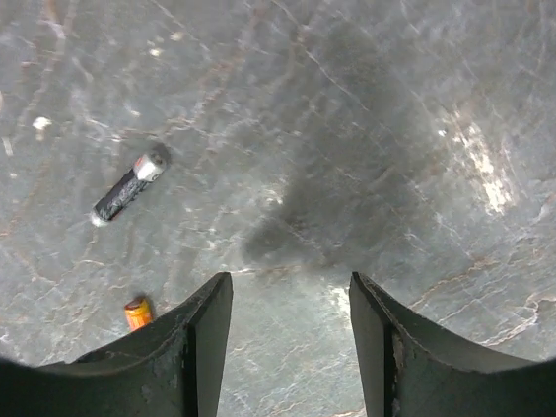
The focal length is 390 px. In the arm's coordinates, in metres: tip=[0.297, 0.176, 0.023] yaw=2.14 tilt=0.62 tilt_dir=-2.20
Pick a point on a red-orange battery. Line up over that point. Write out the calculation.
Red-orange battery: pixel (137, 310)
Where the gripper would land: (297, 271)
Offset right in the picture ≈ -0.074 m
Offset up in the picture ≈ -0.023 m
Picture right, in the arm's axes = (cos(yaw), sin(yaw)) = (cos(2.14), sin(2.14)) = (-0.539, 0.842)
Picture up, in the arm's axes = (-sin(yaw), cos(yaw)) = (-0.842, -0.539)
Move = offset right × picture right + offset up × picture up = -0.074 × (-0.539, 0.842) + (-0.023) × (-0.842, -0.539) = (0.059, -0.050) m
Target = tip + move = (0.297, 0.176) + (0.059, -0.050) = (0.356, 0.126) m
Distance to move = √(0.059² + (-0.050)²) = 0.077 m
Lined up already (within 0.02 m)? 0.077 ≥ 0.02, so no
